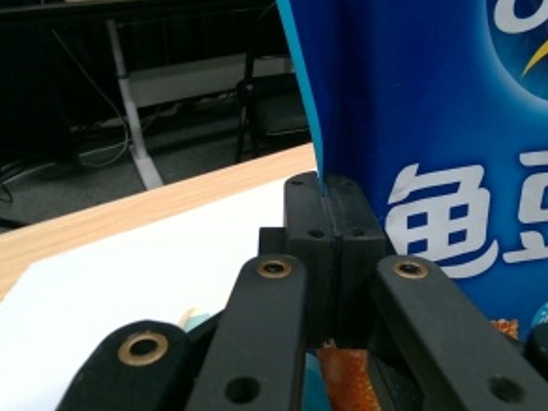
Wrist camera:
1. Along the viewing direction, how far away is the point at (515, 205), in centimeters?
14.3 centimeters from the camera.
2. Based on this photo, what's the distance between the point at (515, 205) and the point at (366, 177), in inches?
About 2.5 inches, straight-line.
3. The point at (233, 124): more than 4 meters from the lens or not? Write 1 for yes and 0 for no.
0
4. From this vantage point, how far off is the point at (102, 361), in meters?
0.056 meters, roughly.
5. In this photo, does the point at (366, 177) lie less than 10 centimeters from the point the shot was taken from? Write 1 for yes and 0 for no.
0
